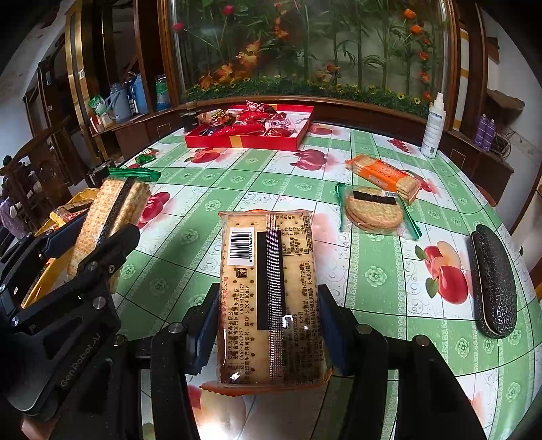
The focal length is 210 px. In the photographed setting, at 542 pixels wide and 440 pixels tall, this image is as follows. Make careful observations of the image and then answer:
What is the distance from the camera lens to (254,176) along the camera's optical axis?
0.312 m

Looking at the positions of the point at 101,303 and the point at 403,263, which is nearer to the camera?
the point at 101,303

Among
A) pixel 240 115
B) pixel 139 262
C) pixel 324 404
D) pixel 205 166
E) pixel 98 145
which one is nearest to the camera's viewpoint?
pixel 324 404

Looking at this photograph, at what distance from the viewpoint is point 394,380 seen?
0.347 ft

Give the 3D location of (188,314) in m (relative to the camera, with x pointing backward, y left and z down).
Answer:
(-0.087, 0.037, 0.038)

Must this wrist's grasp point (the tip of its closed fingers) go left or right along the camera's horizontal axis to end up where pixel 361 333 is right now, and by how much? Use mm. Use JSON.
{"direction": "right", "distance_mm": 37}

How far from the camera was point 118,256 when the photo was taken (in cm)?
9.9

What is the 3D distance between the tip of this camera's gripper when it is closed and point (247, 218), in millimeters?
49

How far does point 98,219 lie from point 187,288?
0.333 feet

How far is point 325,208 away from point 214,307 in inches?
7.60

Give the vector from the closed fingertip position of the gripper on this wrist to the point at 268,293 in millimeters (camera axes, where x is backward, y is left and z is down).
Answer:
(23, 1, -5)

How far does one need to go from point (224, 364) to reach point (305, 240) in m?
0.083

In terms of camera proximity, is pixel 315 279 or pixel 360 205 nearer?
pixel 315 279

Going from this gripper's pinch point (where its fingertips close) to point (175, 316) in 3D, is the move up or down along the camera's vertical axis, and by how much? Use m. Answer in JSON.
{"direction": "down", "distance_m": 0.036}

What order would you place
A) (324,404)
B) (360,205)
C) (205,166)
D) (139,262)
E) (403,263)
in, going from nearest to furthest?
1. (324,404)
2. (403,263)
3. (139,262)
4. (360,205)
5. (205,166)

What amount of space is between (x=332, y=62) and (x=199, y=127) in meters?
0.971

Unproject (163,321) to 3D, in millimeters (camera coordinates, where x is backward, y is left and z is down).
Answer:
(-155, 92, 78)

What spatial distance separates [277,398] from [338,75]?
4.390 feet

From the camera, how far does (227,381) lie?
79mm

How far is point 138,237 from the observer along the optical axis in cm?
12.4

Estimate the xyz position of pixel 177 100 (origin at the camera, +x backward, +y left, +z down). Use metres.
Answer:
(-1.146, 0.640, -0.942)

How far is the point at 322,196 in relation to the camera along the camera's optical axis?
266 millimetres

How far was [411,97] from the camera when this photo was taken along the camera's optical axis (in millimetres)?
805

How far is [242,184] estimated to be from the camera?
0.298m

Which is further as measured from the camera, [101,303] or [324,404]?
[324,404]

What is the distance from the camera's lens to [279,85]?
101.4 cm

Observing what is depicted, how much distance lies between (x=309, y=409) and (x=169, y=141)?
62.9 centimetres
